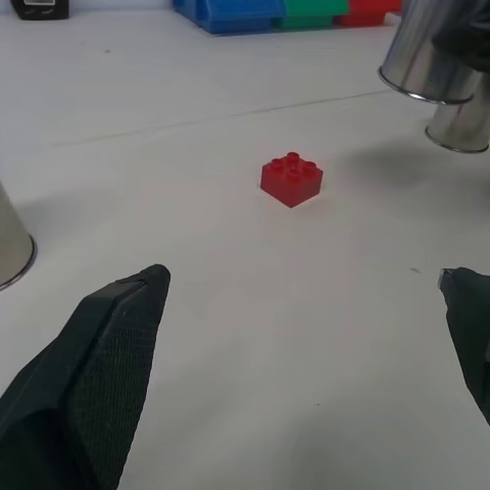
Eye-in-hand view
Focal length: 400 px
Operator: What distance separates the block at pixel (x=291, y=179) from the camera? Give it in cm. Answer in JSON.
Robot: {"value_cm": 26.7}
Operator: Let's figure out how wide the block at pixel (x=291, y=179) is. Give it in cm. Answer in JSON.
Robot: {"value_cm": 4.0}
